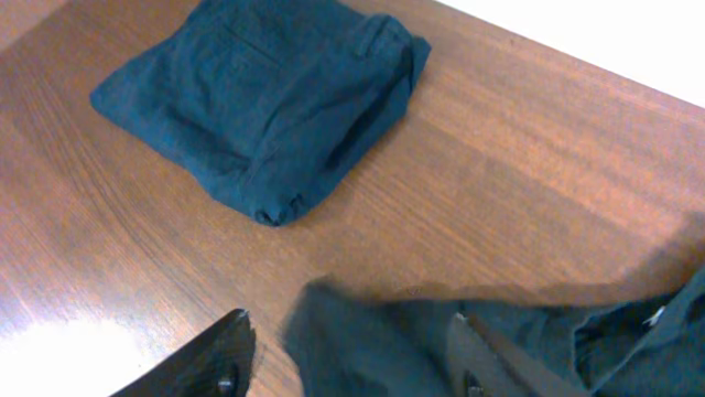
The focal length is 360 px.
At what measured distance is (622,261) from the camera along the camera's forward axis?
275 mm

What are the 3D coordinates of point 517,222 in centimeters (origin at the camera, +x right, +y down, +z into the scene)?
(14.1, 2.1, 30.0)

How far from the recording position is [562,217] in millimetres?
296

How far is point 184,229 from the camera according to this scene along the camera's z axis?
13.41 inches

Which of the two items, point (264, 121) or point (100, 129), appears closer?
point (264, 121)

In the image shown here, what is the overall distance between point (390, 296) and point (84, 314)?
10.80 inches

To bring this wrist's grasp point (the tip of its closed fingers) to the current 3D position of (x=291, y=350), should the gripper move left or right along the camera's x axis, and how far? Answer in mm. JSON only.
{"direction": "left", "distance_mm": 46}

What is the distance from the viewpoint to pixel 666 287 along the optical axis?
26.4 centimetres

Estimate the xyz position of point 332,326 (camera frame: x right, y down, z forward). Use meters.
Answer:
(-0.014, 0.102, 0.281)

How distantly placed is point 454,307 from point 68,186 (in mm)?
410

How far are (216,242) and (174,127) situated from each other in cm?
11.8

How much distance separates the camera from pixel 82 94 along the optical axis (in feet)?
1.445

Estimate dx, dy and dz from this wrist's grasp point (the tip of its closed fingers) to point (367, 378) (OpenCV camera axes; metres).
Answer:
(0.014, 0.099, 0.168)

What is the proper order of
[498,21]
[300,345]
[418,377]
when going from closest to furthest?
1. [418,377]
2. [300,345]
3. [498,21]

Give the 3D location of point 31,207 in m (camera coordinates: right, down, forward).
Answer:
(-0.338, 0.011, 0.376)

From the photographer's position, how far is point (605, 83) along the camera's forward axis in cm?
34.2

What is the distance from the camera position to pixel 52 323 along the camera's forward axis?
31.8 centimetres

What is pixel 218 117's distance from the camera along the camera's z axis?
13.67 inches

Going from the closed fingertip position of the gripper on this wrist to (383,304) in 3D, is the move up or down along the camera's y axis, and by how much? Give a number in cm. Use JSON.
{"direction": "down", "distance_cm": 5.1}

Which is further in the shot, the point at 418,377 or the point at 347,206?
the point at 347,206

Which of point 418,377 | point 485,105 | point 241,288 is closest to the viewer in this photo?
point 418,377

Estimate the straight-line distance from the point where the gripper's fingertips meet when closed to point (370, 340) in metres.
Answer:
0.194

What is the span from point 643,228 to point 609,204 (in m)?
0.029

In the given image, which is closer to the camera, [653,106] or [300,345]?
[300,345]

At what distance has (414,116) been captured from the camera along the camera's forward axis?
359 mm

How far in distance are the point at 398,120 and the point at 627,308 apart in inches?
9.54

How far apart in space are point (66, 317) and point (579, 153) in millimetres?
484
